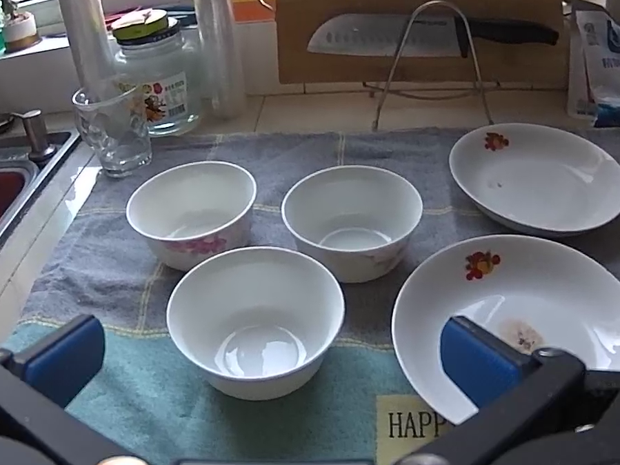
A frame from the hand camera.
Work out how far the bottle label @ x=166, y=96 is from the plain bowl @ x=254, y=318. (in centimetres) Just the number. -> 36
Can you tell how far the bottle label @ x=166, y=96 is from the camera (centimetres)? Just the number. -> 62
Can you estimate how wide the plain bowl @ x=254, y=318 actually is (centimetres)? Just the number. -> 11
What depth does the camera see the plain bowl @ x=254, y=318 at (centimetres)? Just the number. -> 36
